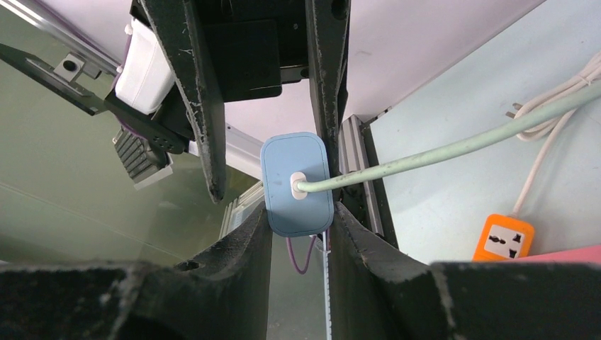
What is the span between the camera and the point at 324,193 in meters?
0.124

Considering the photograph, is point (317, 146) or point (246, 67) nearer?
point (317, 146)

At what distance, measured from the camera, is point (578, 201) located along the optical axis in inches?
13.75

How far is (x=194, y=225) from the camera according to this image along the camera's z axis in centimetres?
165.7

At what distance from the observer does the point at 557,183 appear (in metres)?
0.375

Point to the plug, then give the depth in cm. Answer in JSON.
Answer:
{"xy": [297, 184], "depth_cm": 12.0}

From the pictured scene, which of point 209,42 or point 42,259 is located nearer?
point 209,42

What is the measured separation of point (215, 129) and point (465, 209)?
41.9 cm

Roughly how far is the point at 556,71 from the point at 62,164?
1658 mm

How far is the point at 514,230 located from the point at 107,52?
84.1 cm

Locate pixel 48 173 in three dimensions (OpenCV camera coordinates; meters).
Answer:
(-1.091, 0.008, 1.293)

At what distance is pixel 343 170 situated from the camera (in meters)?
0.711

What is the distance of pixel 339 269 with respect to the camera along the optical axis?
9.5 cm

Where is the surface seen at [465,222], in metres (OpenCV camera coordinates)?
(0.233, 0.074, 0.435)

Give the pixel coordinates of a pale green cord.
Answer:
[453, 149]

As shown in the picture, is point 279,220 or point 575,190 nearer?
point 279,220

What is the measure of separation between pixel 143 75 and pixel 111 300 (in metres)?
0.368

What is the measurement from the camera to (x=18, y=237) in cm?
150.6

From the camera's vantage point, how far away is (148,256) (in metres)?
1.625
